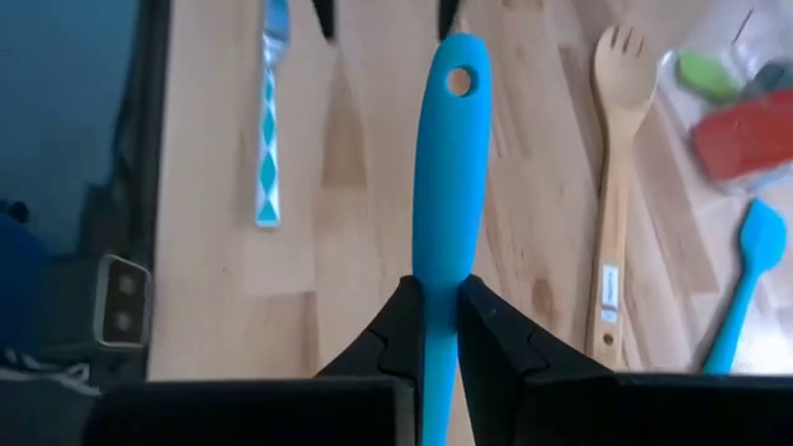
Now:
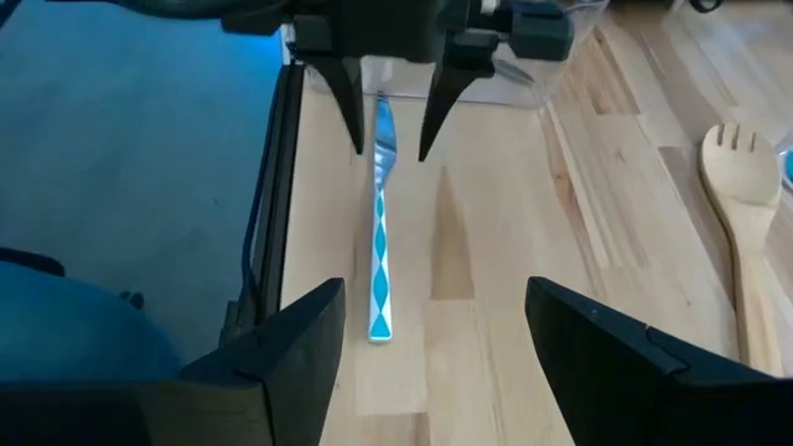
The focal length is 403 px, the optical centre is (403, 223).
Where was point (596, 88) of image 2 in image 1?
out of view
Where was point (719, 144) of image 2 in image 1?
[611, 46]
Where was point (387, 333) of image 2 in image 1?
[274, 218]
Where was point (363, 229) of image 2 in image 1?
[250, 115]
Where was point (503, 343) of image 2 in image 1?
[391, 228]
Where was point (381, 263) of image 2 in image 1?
[268, 149]
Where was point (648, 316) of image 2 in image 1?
[525, 204]
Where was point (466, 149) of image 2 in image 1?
[366, 34]
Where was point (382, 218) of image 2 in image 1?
[270, 103]
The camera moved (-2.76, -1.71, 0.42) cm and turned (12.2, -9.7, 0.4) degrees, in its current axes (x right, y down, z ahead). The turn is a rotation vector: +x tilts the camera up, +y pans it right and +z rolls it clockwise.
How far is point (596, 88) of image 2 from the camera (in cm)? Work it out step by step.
Same point in image 1: out of view, so can't triangulate
Depth ≈ 38.8 cm
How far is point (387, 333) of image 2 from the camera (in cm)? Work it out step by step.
Same point in image 1: (274, 218)
Lens distortion: small
Corrected for the turn = (274, 218) rotated by (-12.2, 9.7, -0.4) degrees = (345, 304)
Shift in x = 345 - 387 = -42 px
Pixels from centre = 345 - 403 = -58 px
Depth = (focal length × move right - pixels from centre × move ahead) / shift = (403 × (-2.76) - (-58) × 0.42) / (-42) = (-1112.28 - (-24.36)) / (-42) = -1087.92 / (-42) = 25.9 cm
